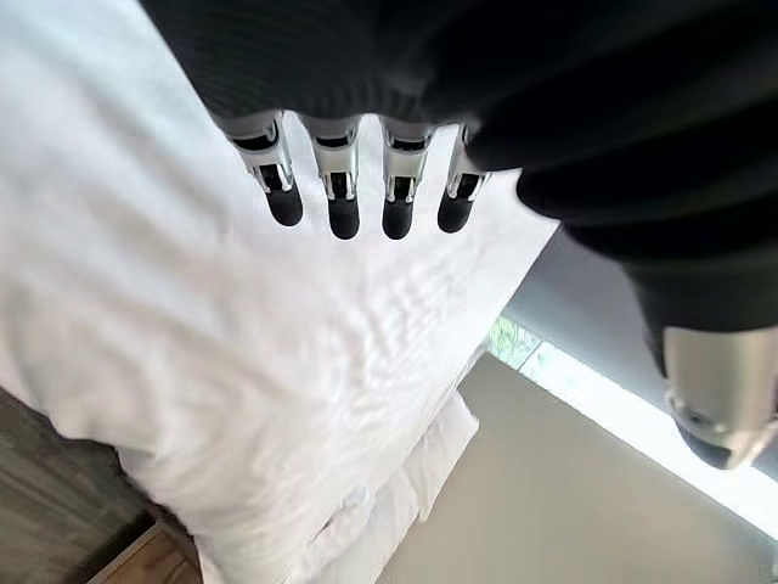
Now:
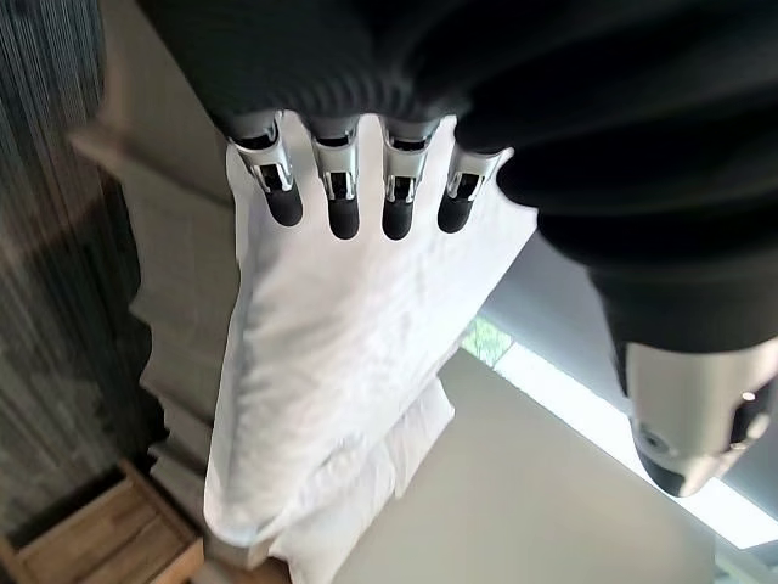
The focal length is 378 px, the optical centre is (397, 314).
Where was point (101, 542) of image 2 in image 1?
out of view
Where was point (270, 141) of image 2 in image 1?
on the gripper
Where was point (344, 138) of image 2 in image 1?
on the gripper
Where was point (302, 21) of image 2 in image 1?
on the gripper
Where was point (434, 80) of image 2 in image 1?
on the gripper
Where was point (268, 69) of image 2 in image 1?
on the gripper
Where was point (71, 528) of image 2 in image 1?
[113, 579]
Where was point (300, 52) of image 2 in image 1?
on the gripper
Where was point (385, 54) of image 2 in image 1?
on the gripper
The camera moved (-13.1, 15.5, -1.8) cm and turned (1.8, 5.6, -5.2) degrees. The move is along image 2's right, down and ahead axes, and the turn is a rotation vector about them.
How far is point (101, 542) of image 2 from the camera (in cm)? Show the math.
Same point in image 1: out of view, so can't triangulate
Depth ≈ 103.5 cm
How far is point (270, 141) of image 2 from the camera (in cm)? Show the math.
Same point in image 1: it moves with the camera, so can't triangulate
Depth ≈ 10.8 cm
